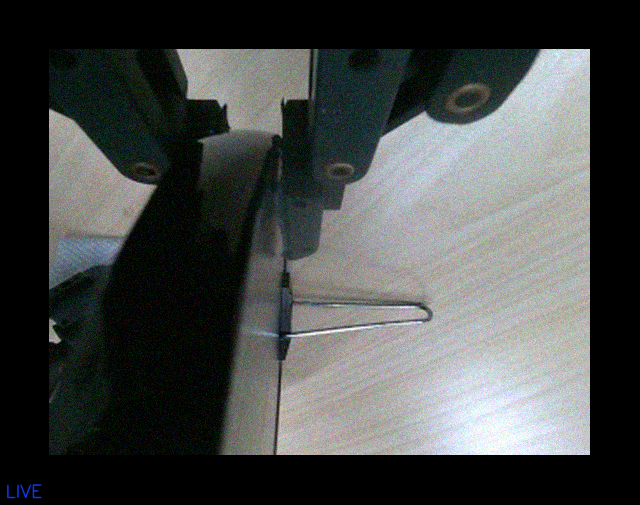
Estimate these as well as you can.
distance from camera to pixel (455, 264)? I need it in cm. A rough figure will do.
About 17 centimetres from the camera.
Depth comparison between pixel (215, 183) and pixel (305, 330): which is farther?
The more distant is pixel (305, 330).
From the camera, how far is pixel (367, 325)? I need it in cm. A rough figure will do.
Roughly 20 centimetres from the viewpoint.
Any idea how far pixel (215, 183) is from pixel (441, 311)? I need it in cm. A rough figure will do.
Around 15 centimetres.
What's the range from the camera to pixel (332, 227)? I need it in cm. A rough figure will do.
Close to 17 centimetres.
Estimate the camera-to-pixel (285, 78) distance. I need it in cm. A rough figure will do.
15 centimetres, roughly.
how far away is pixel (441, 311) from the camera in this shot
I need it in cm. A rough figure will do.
Close to 19 centimetres.
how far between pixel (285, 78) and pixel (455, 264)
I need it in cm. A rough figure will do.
I'd say 11 centimetres.
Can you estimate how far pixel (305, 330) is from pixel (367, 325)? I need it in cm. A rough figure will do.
It comes to 4 centimetres.
